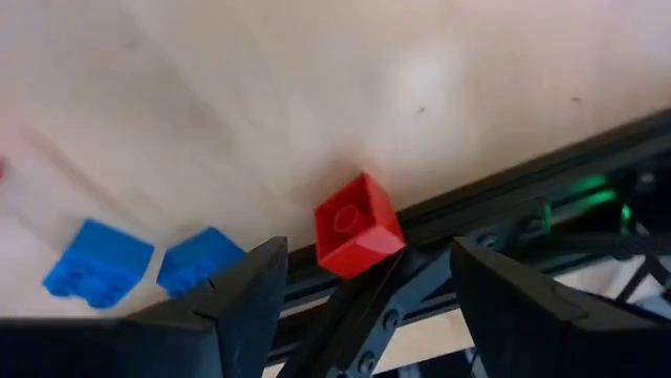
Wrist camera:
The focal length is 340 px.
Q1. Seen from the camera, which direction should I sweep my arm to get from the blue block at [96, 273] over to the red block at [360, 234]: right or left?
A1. Right

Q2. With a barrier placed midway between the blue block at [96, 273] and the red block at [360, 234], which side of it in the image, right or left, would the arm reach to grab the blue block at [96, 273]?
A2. Left

